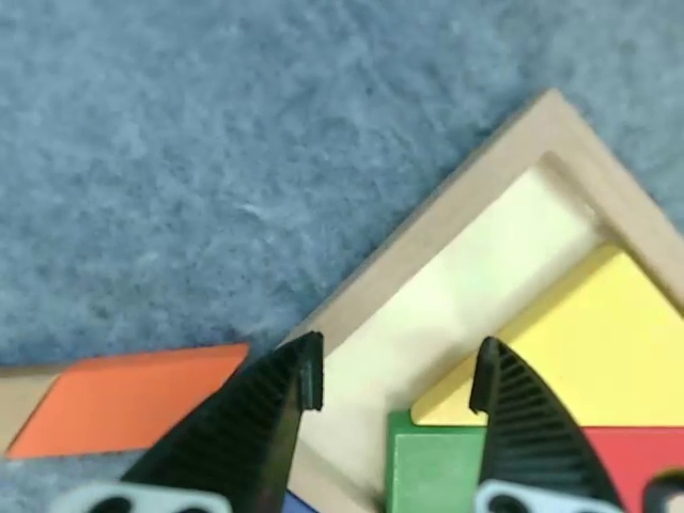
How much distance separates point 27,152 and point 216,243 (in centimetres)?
4.7

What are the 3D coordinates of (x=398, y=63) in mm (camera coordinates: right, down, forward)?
(10, -42, 105)

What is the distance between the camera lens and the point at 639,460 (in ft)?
0.421

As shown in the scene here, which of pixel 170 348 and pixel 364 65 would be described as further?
pixel 170 348

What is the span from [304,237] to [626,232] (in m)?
0.076

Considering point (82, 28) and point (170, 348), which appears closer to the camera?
point (82, 28)

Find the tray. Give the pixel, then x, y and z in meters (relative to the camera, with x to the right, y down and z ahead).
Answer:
(449, 206), at (0.021, -0.011, 0.108)

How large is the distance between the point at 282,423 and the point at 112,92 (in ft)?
0.265

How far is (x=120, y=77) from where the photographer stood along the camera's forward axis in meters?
0.107

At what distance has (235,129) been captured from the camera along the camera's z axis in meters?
0.110

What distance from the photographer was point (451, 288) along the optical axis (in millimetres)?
121

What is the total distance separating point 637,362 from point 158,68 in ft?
0.438

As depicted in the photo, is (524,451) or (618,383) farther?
(618,383)

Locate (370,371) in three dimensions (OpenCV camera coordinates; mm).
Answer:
(4, 30, 129)

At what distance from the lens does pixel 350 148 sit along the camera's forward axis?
0.365 feet

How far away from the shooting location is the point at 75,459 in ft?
0.458

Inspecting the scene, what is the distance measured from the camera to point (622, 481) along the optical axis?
0.131 m

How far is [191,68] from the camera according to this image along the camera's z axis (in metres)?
0.106
